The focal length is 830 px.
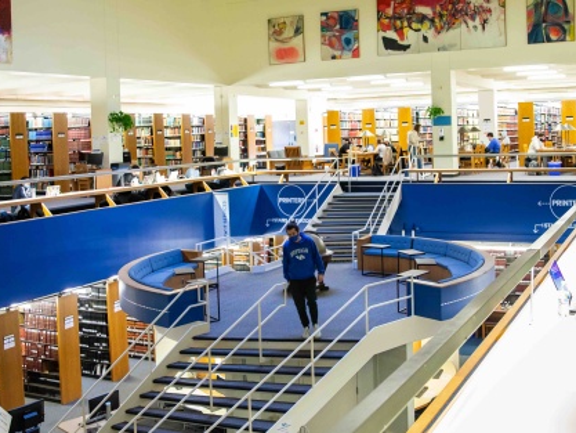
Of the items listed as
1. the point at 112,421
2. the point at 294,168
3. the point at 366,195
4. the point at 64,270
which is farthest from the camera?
the point at 294,168

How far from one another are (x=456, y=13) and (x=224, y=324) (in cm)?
1101

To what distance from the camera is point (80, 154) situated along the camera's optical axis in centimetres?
2123

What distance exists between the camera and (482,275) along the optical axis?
11.6 metres

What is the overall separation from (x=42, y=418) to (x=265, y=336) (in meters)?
3.16

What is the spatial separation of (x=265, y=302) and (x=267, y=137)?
1842 centimetres

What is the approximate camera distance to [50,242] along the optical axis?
12437mm

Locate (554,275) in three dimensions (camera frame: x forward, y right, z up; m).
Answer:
(3.56, 1.12, -0.25)

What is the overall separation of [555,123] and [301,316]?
864 inches

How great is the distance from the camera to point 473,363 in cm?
260

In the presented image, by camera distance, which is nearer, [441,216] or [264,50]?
[441,216]

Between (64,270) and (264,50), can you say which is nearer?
(64,270)

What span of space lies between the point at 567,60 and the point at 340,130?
40.4 feet

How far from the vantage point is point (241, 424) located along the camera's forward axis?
30.1 ft

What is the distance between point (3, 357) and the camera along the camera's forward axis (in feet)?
39.6

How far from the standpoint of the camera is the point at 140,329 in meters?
15.3

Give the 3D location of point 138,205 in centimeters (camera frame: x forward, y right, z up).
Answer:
(1440, -260, 19)

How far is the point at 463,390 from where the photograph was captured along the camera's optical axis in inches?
95.9

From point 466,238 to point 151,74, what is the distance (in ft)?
26.2

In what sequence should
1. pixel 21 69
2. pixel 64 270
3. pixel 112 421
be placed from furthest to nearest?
pixel 21 69 → pixel 64 270 → pixel 112 421

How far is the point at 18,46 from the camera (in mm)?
15254

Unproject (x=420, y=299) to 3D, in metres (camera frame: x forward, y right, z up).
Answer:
(11.01, 1.74, -1.09)

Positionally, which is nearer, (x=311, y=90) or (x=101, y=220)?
(x=101, y=220)
